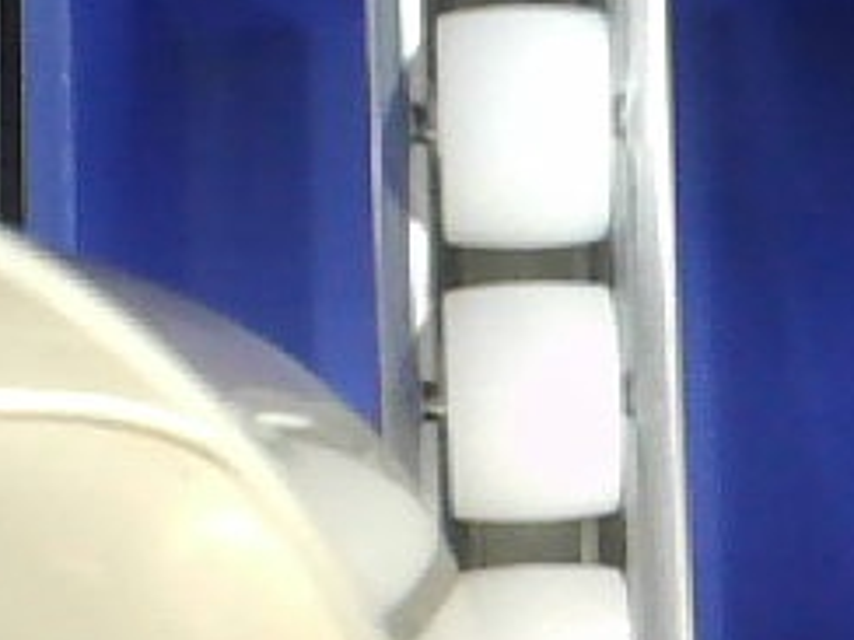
What width must the gripper clear to close on the white block at (523, 75) (inches)? Roughly is fine.
-> 1 inch
Report the depth value at the white block at (523, 75).
1) 9 inches
2) 5 inches
3) 2 inches
4) 17 inches
-> 1)
